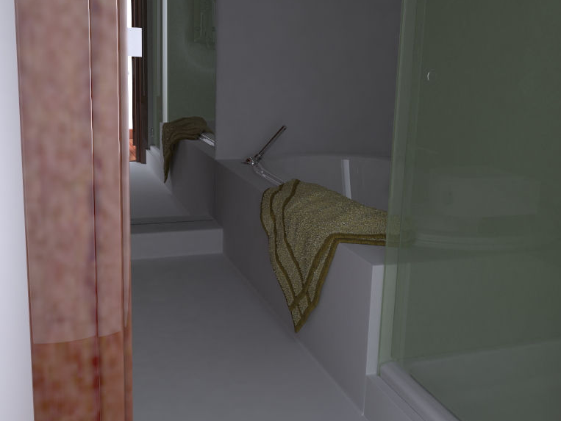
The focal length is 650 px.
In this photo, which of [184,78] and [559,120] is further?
[184,78]

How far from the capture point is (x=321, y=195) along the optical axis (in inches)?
92.5

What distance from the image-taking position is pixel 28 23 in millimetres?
523

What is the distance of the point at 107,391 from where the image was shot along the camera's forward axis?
625 millimetres

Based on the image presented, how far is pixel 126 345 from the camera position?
653 mm

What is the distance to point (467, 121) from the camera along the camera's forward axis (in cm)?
145

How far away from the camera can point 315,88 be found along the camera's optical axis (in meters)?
3.50

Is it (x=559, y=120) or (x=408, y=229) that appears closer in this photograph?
(x=559, y=120)

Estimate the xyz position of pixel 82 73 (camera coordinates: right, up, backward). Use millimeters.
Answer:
(-166, 115, -546)

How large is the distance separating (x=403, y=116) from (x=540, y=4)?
526 millimetres

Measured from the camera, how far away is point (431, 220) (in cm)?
161

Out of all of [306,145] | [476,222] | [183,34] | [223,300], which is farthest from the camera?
[306,145]

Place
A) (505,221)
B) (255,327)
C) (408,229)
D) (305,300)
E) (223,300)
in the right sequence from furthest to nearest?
1. (223,300)
2. (255,327)
3. (305,300)
4. (408,229)
5. (505,221)

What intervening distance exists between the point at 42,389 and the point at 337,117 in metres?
3.10

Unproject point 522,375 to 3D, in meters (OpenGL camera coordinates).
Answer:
(0.49, -0.33, -1.33)

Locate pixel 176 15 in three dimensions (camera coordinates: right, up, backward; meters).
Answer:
(-0.51, 0.95, -3.14)

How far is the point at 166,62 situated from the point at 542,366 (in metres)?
2.42

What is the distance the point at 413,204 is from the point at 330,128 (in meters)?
1.95

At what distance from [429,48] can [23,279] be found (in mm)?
1219

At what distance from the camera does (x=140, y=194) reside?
3294 millimetres

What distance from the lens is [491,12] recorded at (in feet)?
4.42

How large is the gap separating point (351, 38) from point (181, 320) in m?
1.84

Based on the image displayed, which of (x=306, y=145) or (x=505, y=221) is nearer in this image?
(x=505, y=221)
